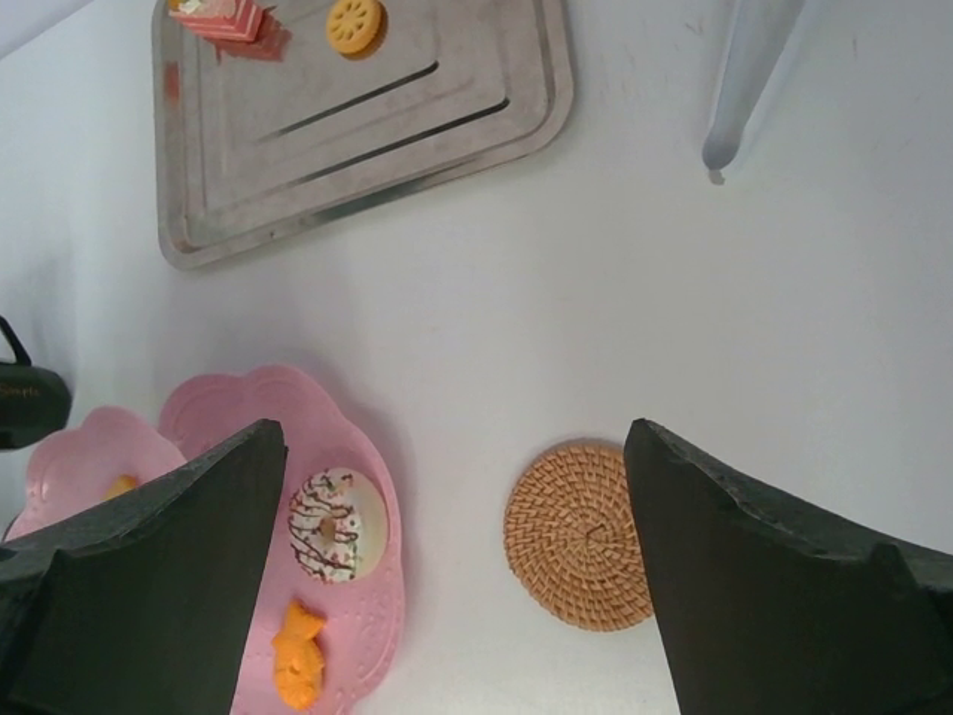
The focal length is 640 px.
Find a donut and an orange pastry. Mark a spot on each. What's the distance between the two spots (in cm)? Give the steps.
Donut: pixel (329, 525), depth ≈ 38.5 cm
Orange pastry: pixel (300, 656), depth ≈ 41.0 cm
Offset across the image ≈ 9.4 cm
Depth offset = 41.0 - 38.5 = 2.5 cm
Straight-line distance = √(offset across the image² + depth offset²) = √(9.4² + 2.5²) = 9.7 cm
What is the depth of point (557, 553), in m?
0.35
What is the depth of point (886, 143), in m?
0.31
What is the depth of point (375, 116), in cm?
44.4
